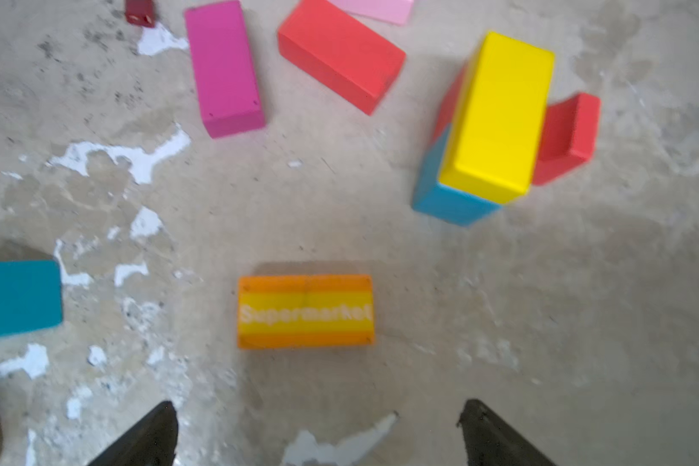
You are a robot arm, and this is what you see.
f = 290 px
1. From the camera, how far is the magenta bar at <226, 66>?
13.9 cm
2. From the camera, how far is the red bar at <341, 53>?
14.2 cm
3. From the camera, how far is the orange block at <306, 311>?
12.1 cm
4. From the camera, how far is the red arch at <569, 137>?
12.4 cm
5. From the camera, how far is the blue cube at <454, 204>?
12.6 cm
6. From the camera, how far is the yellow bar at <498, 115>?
10.7 cm
